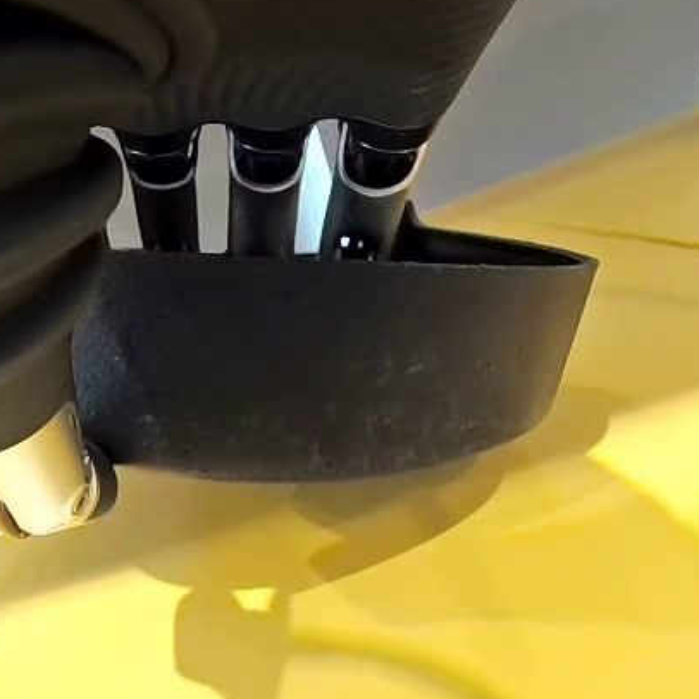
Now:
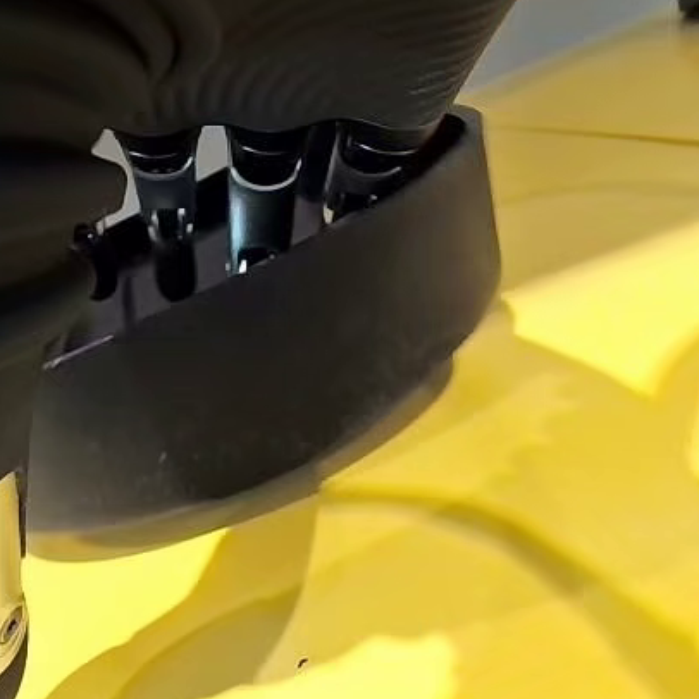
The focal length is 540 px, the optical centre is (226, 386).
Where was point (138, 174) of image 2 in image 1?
on the gripper
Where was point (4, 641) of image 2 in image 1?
on the gripper
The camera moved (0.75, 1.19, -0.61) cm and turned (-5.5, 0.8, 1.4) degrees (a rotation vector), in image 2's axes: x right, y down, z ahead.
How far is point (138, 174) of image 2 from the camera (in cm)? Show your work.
Same point in image 1: it moves with the camera, so can't triangulate
Estimated depth ≈ 14.2 cm
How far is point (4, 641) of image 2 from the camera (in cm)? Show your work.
Same point in image 1: it moves with the camera, so can't triangulate
Estimated depth ≈ 9.0 cm
